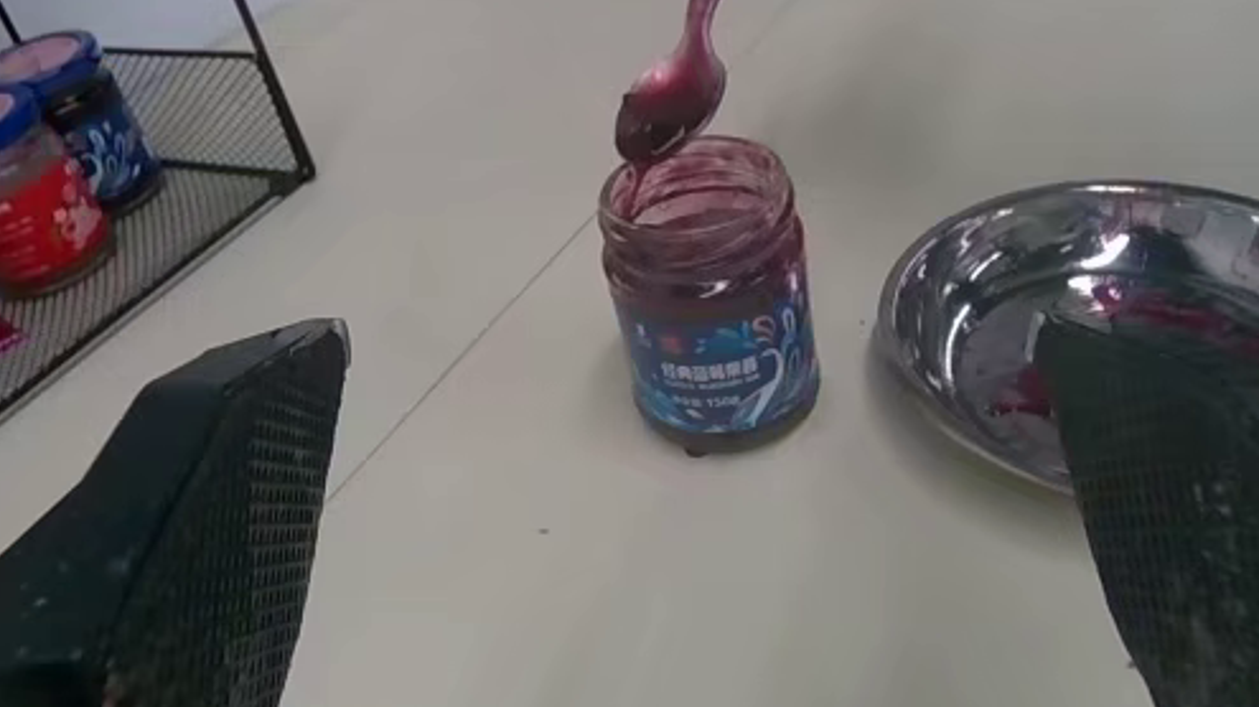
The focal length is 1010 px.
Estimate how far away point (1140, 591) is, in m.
0.08
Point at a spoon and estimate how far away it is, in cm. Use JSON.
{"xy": [675, 97], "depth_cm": 28.7}
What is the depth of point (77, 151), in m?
0.47
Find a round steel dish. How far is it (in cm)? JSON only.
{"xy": [1247, 275], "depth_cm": 28.3}
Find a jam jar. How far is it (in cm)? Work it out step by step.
Position in the image: (703, 230)
Opposite edges: (681, 153), (748, 445)
Size in pixels = √((748 − 681)² + (445 − 153)²) = 300 px
Actual size ≈ 8.5 cm
Depth = focal length × actual size / size in pixels = 1010 × 8.5 / 300 = 28.6 cm
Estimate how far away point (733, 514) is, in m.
0.27
